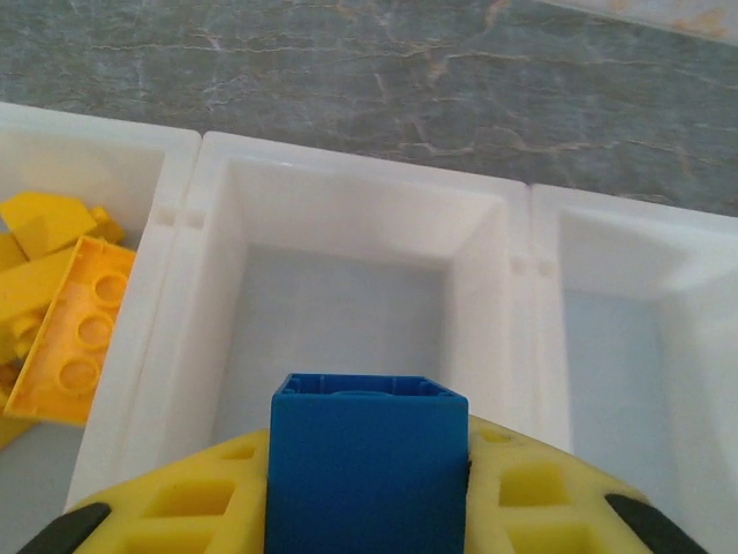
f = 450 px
Is the surface at 687,434 nearer the camera than the blue brick at 369,456 is?
Options: Yes | No
No
Please estimate how far the blue brick at 369,456 lies from the surface at 688,466.
Options: 39.1 cm | 21.6 cm | 70.8 cm | 128.2 cm
21.6 cm
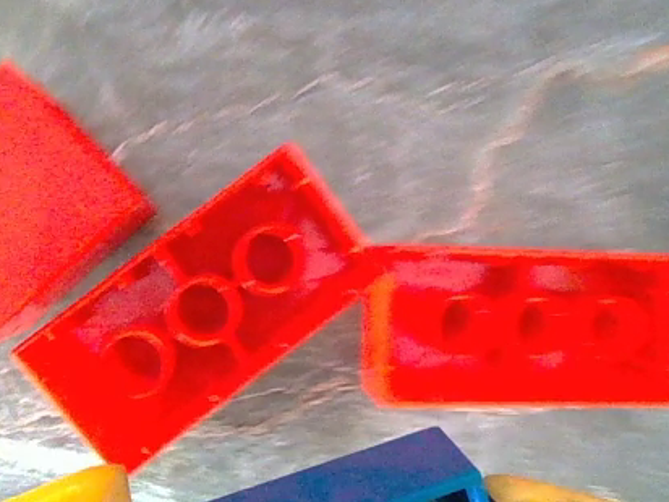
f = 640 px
Is the surface at 627,253 nearer the camera than the red bricks at 195,305 is?
Options: Yes | No
No
Please estimate how far the surface at 106,355 lies from the red bricks at 195,305.
Options: 3.0 cm | 1.9 cm
1.9 cm
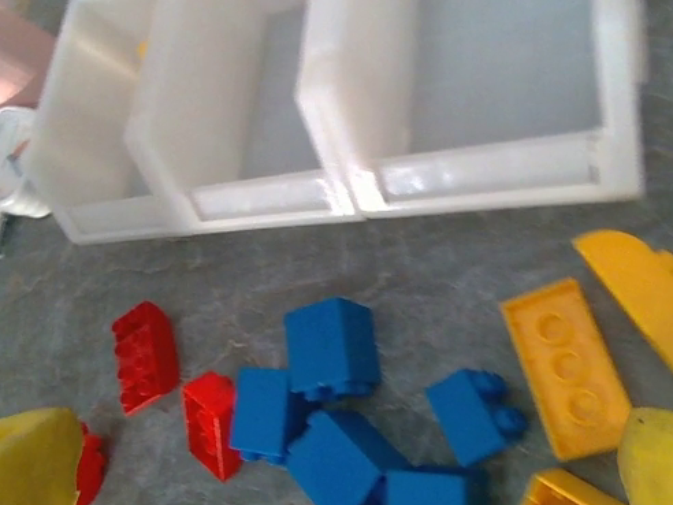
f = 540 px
Is the blue legos at 345,457 nearer the camera than the surface at 457,104 is?
Options: Yes | No
Yes
Please estimate how far the blue legos at 345,457 lies from the surface at 406,344.
Options: 2.8 cm | 13.3 cm | 1.3 cm | 6.1 cm
6.1 cm
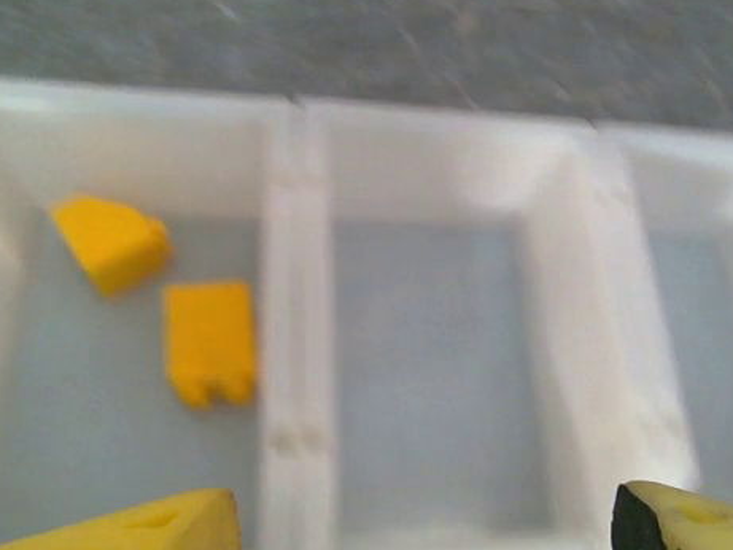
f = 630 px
Is the containers at 285,380 nearer the camera than the surface at 430,401 is?
Options: Yes | No
Yes
Please estimate how far the containers at 285,380 lies from the surface at 201,248.
Options: 4.4 cm | 7.1 cm | 11.5 cm
11.5 cm
